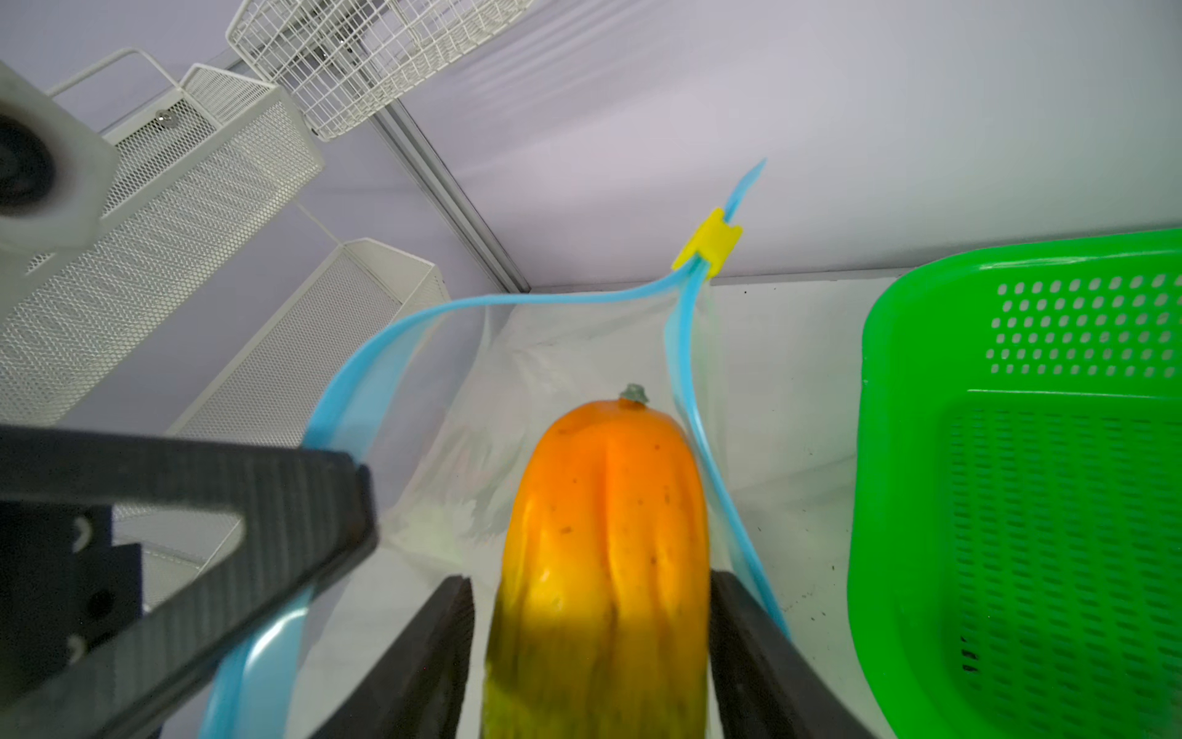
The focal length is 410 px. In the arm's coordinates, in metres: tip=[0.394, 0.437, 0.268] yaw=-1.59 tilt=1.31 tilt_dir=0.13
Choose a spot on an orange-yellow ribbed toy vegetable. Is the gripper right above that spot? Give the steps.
Orange-yellow ribbed toy vegetable: at (601, 617)
Spot straight below the gripper: (579, 593)
Offset right in the picture: about 0.012 m
Offset up in the picture: about -0.009 m
Picture right, in the arm's axes = (cos(yaw), sin(yaw)) = (cos(-1.59), sin(-1.59)) = (-0.019, -1.000)
Picture up, in the arm's axes = (-sin(yaw), cos(yaw)) = (1.000, -0.019)
Move = offset right * picture right + offset up * picture up = 0.012 * (-0.019, -1.000) + (-0.009) * (1.000, -0.019) = (-0.009, -0.012) m
Goal = tip + move = (0.394, 0.437) + (-0.009, -0.012) = (0.385, 0.425) m
Distance to move = sqrt((-0.009)^2 + (-0.012)^2) = 0.015 m
Lined up (within 0.02 m)? 0.015 < 0.02, so yes
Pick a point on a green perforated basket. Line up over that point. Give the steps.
Green perforated basket: at (1016, 558)
Spot straight below the gripper: (579, 593)
Offset right in the picture: about 0.154 m
Offset up in the picture: about 0.061 m
Picture right, in the arm's axes = (cos(yaw), sin(yaw)) = (cos(-1.59), sin(-1.59)) = (-0.019, -1.000)
Picture up, in the arm's axes = (-sin(yaw), cos(yaw)) = (1.000, -0.019)
Move = offset right * picture right + offset up * picture up = 0.154 * (-0.019, -1.000) + 0.061 * (1.000, -0.019) = (0.058, -0.155) m
Goal = tip + move = (0.394, 0.437) + (0.058, -0.155) = (0.452, 0.282) m
Distance to move = sqrt(0.058^2 + (-0.155)^2) = 0.165 m
Lined up to begin with (within 0.02 m)? 0.165 >= 0.02, so no
